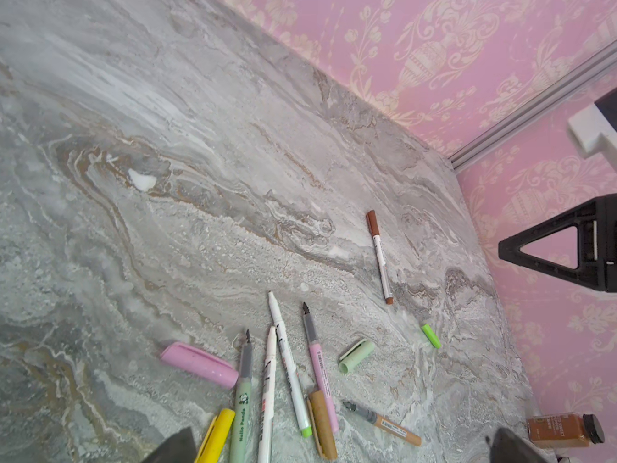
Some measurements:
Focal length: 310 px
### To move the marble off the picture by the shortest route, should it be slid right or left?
left

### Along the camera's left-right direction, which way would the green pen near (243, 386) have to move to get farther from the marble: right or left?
right

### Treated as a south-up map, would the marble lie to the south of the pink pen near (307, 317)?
yes

